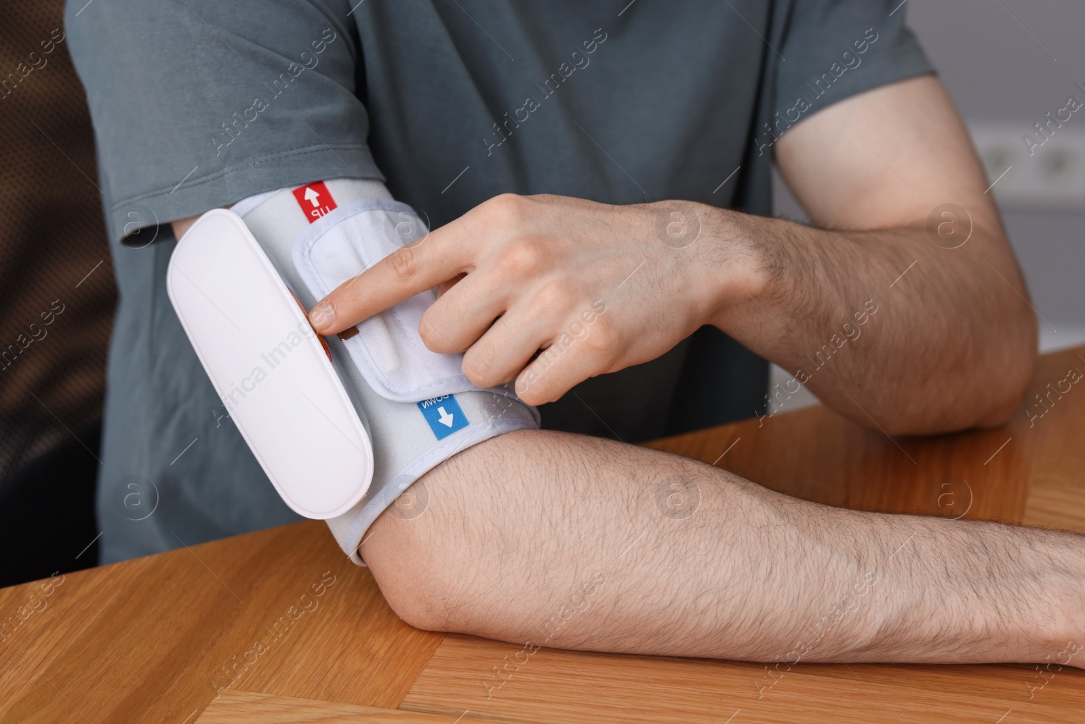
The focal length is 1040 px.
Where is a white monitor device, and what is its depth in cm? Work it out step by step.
Pixel: (270, 368)
Edges: (192, 224), (346, 509)
Size in pixels = √((346 − 192)² + (509 − 224)²) = 324 px
True size ≈ 13.5 cm
Depth = focal length × true size / size in pixels = 1040 × 13.5 / 324 = 43.3 cm
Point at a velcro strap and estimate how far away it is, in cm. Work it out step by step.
Pixel: (390, 327)
Edges: (334, 210), (428, 398)
Size in pixels = √((428 − 334)² + (398 − 210)²) = 210 px
True size ≈ 9.0 cm
Depth = focal length × true size / size in pixels = 1040 × 9.0 / 210 = 44.6 cm
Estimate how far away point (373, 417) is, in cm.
42.9
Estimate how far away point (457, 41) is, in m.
0.591
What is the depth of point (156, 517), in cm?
62.9
